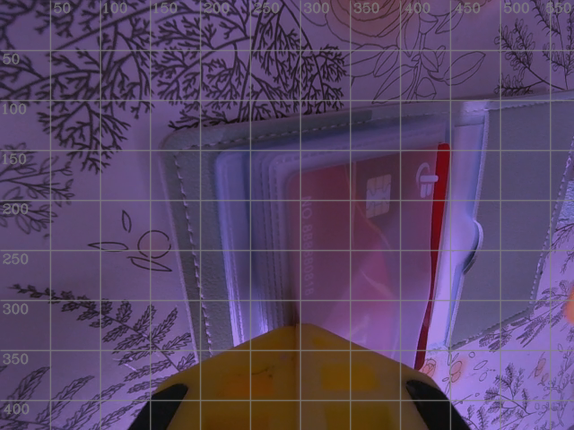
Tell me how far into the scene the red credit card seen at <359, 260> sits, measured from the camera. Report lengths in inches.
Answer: Approx. 3.8 inches
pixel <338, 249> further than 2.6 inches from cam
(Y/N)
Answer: Y
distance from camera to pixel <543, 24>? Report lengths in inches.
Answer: Approx. 5.0 inches
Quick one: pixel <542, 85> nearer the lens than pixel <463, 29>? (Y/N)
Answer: N
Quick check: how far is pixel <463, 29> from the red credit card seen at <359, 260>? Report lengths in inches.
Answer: Approx. 3.2 inches
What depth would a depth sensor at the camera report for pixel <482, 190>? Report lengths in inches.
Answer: Approx. 5.2 inches
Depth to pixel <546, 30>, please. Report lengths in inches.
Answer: Approx. 5.1 inches
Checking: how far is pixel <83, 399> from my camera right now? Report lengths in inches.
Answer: Approx. 3.4 inches
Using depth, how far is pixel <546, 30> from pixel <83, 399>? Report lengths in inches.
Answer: Approx. 7.6 inches
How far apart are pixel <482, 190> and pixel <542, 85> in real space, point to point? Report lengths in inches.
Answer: Approx. 2.0 inches
